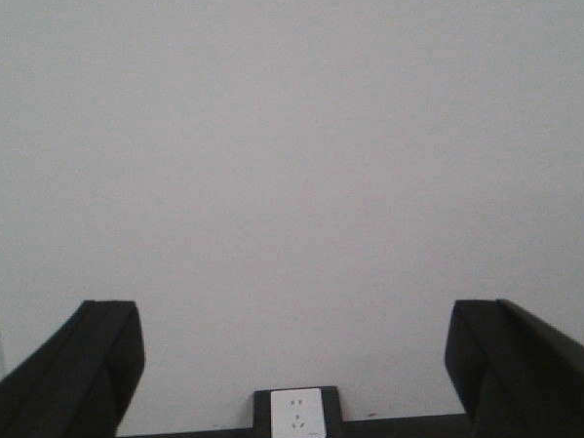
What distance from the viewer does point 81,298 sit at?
804 millimetres

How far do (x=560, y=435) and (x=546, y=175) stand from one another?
83.9 cm

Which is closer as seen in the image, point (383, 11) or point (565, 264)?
point (383, 11)

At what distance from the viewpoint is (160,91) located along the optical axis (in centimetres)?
76.6

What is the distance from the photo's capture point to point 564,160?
809 millimetres

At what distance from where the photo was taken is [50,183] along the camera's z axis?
0.784m

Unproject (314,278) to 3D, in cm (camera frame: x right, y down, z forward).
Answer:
(3.8, 10.2, 82.8)

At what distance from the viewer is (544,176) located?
81.2 centimetres

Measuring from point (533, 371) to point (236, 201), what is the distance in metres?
0.726

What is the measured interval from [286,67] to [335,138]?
138mm

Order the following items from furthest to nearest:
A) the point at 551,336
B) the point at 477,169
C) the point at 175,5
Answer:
the point at 477,169 > the point at 175,5 > the point at 551,336

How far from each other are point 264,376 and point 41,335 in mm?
383

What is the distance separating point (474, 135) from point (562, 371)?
2.538ft

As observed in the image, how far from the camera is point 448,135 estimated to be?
2.612 ft

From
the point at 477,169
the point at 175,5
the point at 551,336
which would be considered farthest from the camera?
the point at 477,169

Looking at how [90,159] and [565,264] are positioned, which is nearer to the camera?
[90,159]

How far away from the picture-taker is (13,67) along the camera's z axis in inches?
29.49

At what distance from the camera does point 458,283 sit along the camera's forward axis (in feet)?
2.752

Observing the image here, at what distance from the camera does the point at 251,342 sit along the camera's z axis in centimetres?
84.3

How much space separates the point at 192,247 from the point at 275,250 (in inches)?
5.47

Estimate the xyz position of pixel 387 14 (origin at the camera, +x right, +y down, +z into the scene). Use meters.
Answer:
(0.151, -0.324, 0.759)

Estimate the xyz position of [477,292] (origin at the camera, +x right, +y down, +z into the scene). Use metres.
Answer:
(0.314, 0.124, 0.827)

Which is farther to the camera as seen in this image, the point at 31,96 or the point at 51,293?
the point at 51,293
